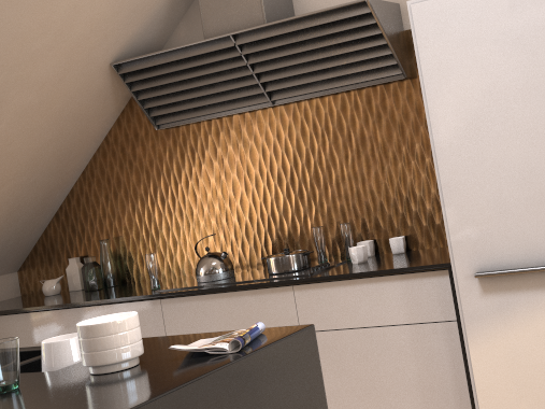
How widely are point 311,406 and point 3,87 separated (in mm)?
2441

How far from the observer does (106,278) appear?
5.57 meters

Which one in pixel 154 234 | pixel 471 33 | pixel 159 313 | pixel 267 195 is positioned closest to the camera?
pixel 471 33

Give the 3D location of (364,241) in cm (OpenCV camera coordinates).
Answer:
(47, 18, 479)

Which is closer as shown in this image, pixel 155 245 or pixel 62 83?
pixel 62 83

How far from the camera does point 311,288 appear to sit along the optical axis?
4308 millimetres

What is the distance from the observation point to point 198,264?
485cm

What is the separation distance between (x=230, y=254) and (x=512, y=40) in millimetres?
2237

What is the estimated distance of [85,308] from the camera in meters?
5.00

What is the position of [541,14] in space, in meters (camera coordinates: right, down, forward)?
(1.00, -0.70, 3.46)

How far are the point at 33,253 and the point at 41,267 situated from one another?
10 cm

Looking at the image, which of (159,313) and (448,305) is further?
(159,313)

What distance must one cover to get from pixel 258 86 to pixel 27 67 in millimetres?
1142

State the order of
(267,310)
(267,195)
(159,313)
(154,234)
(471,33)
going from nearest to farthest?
(471,33) < (267,310) < (159,313) < (267,195) < (154,234)

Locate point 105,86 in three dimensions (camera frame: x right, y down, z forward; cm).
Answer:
(-91, -64, 521)

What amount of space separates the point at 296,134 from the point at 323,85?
33 cm

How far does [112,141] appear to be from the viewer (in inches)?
220

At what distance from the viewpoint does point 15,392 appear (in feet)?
9.13

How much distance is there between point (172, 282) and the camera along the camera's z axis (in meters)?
5.20

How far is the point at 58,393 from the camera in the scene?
2.65m

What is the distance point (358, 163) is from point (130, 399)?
260 centimetres

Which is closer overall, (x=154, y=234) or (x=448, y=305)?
(x=448, y=305)

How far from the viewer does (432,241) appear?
15.2 feet
